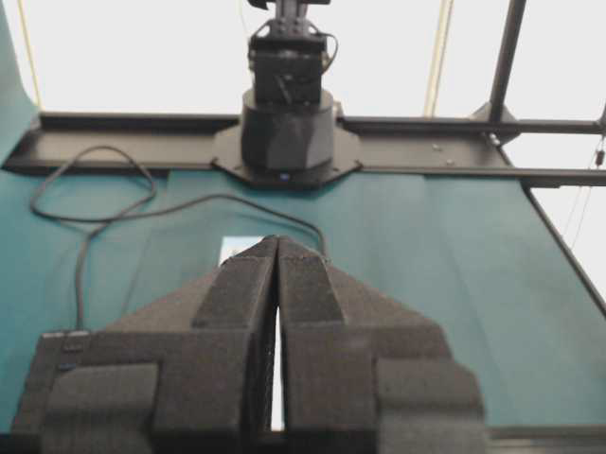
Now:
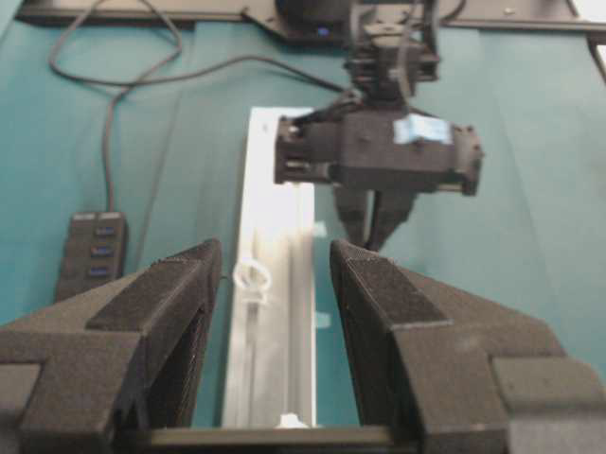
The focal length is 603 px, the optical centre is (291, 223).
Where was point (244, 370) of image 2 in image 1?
out of view
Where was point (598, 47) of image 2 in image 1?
[532, 189]
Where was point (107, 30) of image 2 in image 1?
[87, 178]
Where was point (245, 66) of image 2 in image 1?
[214, 206]
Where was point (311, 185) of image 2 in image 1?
hidden
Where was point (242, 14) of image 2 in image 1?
[212, 164]
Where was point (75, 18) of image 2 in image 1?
[57, 168]
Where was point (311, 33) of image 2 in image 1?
[274, 178]
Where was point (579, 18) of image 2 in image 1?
[511, 166]
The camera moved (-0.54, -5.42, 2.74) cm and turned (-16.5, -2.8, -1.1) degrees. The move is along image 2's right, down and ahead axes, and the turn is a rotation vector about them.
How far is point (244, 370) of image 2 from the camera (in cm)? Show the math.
In image 1: out of view, so can't triangulate
Depth by eye ~ 41.8 cm
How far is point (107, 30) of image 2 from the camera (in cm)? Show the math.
In image 1: (87, 178)
Lens distortion: small
With the camera's turn undone = (87, 178) rotated by (16.5, 2.8, 1.1) degrees = (110, -7)
Disparity in y = -7 - 30 = -37 px
Pixels from centre = -7 - 223 = -230 px
Depth = (focal length * move down - pixels from centre * move ahead) / disparity = (603 * (-5.42) - (-230) * 2.74) / (-37) = (-3268.26 - (-630.2)) / (-37) = -2638.06 / (-37) = 71.3 cm
